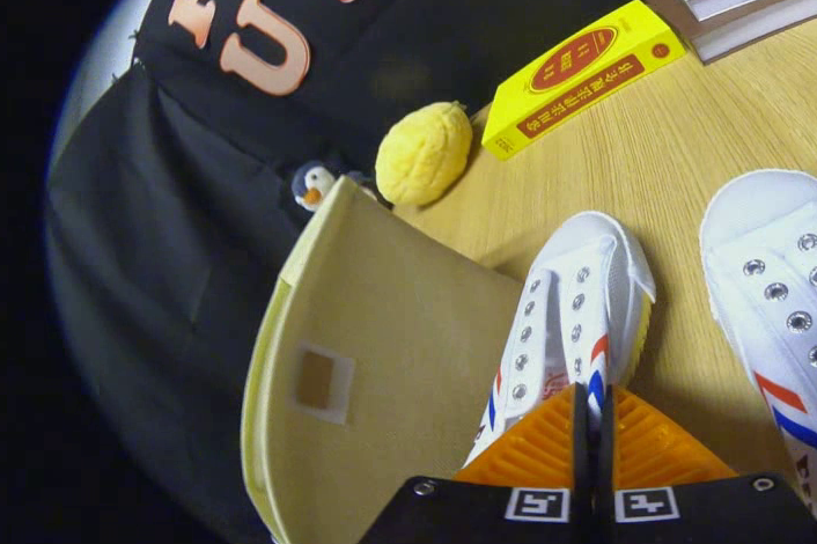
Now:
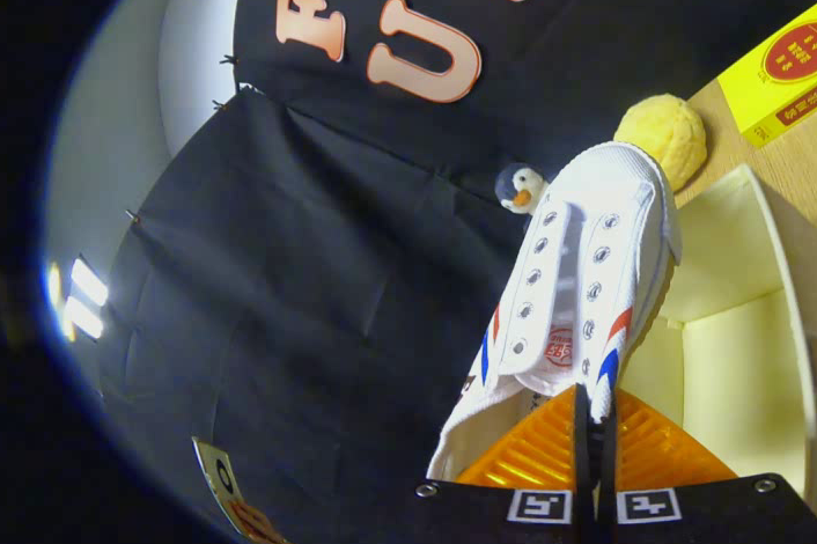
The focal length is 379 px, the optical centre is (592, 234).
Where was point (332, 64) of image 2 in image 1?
[196, 50]
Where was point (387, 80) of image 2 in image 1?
[234, 69]
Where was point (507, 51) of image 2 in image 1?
[333, 49]
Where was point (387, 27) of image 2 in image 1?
[241, 19]
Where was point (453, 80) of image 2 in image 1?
[285, 74]
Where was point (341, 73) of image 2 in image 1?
[202, 59]
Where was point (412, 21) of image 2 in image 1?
[260, 15]
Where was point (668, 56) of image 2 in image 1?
[472, 62]
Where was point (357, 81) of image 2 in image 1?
[212, 68]
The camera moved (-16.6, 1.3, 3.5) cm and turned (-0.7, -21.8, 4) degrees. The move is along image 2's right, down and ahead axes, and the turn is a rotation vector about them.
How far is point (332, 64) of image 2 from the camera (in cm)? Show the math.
In image 1: (196, 50)
Lens distortion: too large to triangulate
Depth by eye ≈ 78.2 cm
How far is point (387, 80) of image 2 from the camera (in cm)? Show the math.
In image 1: (234, 69)
Lens distortion: too large to triangulate
Depth by eye ≈ 84.3 cm
